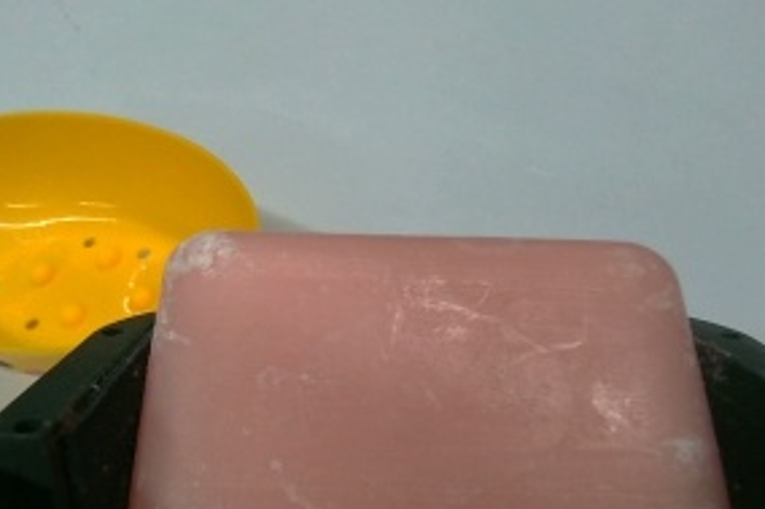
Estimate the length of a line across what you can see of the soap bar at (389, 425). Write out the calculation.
Real size ≈ 7.3 cm
Endpoints: (142, 424), (710, 428)
Size in pixels = √((710 − 142)² + (428 − 424)²) = 568 px
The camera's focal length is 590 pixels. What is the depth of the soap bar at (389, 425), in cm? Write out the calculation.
Depth = focal length × real size / size in pixels = 590 × 7.3 / 568 = 7.6 cm
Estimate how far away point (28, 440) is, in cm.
6.1
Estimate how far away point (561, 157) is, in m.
0.22
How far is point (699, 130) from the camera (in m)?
0.22
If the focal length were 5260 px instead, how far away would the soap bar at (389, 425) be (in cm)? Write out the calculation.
Depth = focal length × real size / size in pixels = 5260 × 7.3 / 568 = 67.6 cm
